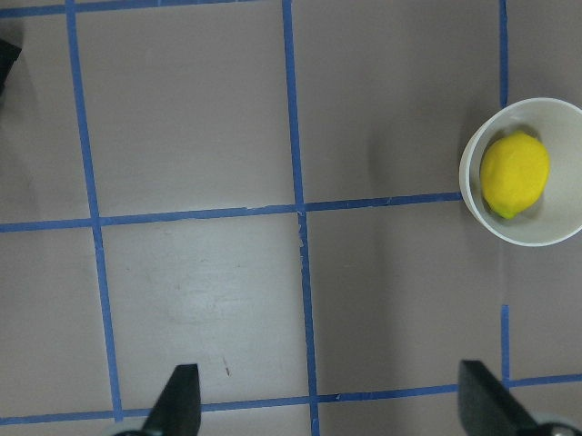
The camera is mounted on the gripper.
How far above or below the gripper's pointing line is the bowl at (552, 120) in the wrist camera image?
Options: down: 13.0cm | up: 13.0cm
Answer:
up: 13.0cm
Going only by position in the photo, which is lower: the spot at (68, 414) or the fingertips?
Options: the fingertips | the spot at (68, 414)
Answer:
the spot at (68, 414)
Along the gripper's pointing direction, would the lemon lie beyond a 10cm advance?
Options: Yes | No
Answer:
Yes
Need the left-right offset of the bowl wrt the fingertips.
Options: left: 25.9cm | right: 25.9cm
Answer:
right: 25.9cm
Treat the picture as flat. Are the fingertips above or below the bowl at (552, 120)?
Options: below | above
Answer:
below
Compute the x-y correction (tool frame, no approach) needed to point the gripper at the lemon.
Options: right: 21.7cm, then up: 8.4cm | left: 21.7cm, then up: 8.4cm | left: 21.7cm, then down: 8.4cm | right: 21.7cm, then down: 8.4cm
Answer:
right: 21.7cm, then up: 8.4cm
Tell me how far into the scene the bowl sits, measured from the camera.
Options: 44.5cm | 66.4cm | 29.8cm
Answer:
44.5cm
